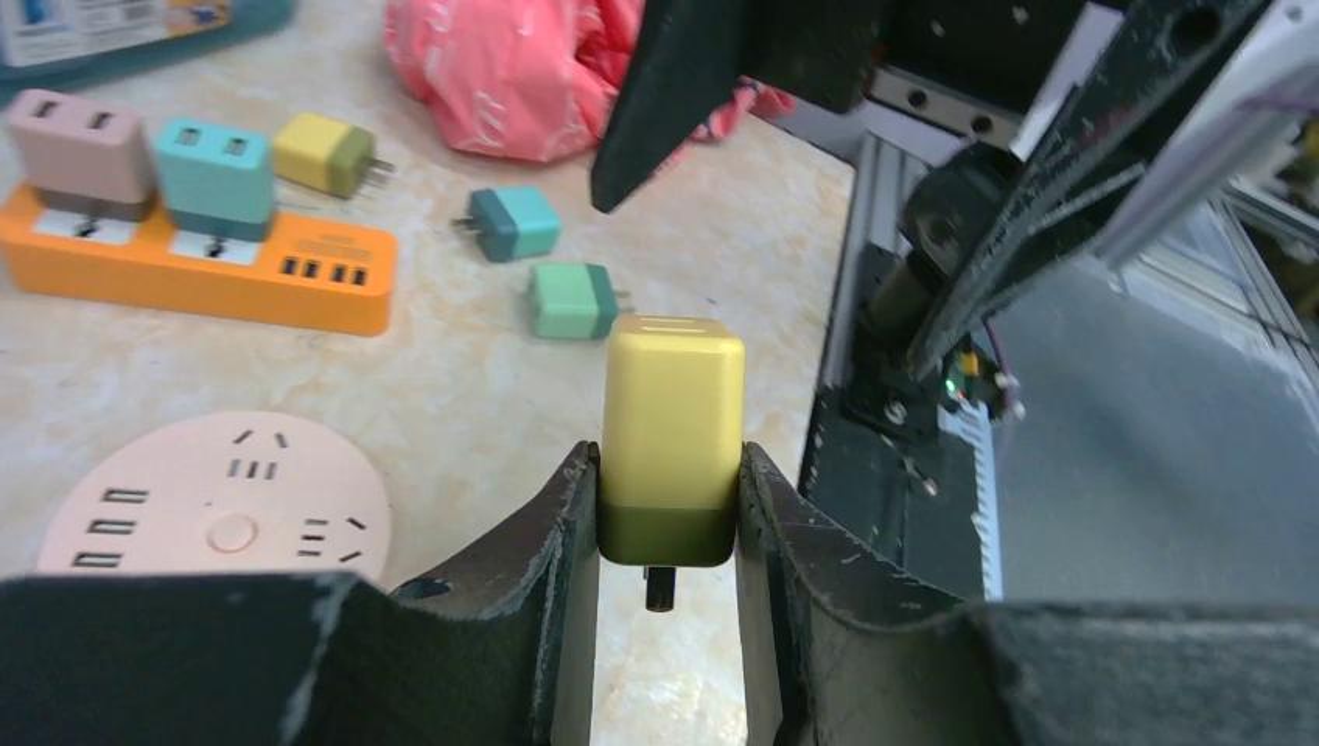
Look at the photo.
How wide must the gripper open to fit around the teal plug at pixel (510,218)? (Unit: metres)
0.052 metres.
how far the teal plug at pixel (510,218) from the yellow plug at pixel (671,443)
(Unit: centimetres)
31.3 centimetres.
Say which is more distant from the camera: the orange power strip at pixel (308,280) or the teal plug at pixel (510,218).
The teal plug.
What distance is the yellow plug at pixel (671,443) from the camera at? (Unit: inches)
4.9 inches.
